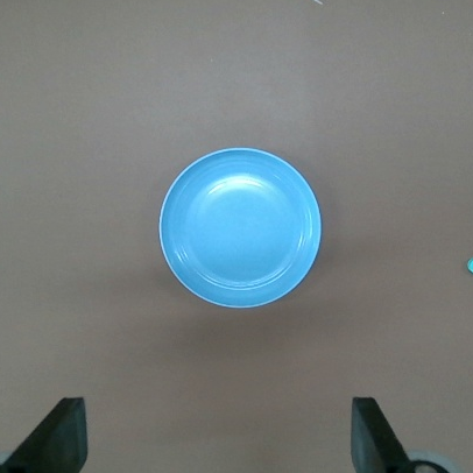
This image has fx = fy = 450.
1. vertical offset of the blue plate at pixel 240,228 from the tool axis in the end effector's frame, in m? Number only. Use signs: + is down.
-0.037
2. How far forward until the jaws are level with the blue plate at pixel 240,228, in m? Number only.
0.409
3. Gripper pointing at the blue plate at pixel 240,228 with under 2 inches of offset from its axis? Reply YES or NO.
YES
